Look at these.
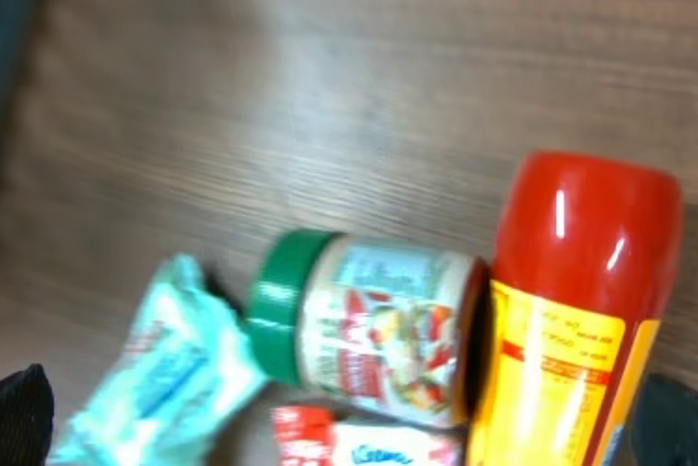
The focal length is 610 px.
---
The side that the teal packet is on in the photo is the left.
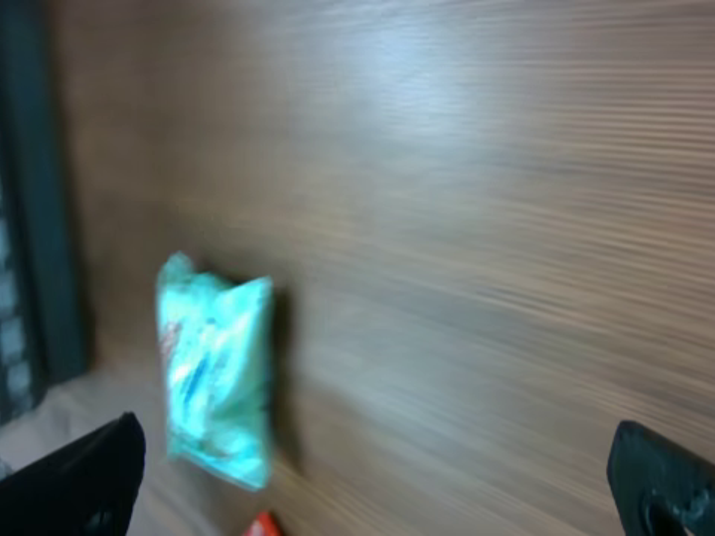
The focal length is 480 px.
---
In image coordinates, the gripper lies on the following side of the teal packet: right.
